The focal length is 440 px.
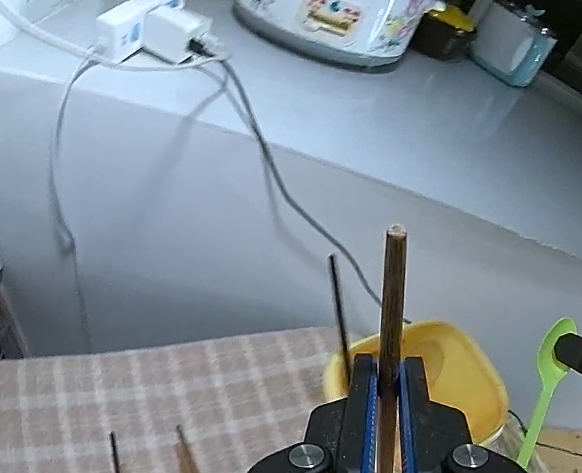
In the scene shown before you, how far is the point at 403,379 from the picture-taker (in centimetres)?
10.3

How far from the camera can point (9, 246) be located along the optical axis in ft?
1.693

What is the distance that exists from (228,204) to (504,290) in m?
0.317

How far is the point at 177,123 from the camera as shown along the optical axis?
1.227ft

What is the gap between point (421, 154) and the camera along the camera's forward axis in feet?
1.464

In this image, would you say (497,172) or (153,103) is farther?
(497,172)

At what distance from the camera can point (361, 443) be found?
0.253 ft

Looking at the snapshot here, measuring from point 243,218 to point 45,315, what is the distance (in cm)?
41.1

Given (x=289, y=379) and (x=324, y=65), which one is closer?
(x=289, y=379)

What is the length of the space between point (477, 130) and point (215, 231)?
0.369 meters

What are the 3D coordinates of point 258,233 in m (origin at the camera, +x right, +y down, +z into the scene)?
(-0.033, -0.003, 0.450)

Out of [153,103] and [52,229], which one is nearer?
[153,103]

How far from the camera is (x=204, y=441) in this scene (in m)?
0.360

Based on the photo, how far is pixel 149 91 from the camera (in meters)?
0.379

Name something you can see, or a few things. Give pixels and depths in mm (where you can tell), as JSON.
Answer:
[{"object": "small white pot", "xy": [516, 43], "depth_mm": 734}, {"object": "brown wooden chopstick", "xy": [391, 298]}, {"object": "checked cloth", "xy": [24, 451]}, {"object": "black chopstick", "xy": [338, 305]}, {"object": "white power strip", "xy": [119, 31], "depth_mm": 364}, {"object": "yellow plastic container", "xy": [458, 372], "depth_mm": 353}]

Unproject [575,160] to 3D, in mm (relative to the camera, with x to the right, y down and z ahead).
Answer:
(477, -137, 633)

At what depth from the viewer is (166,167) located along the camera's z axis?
0.408 meters

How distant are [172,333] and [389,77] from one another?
0.465 metres
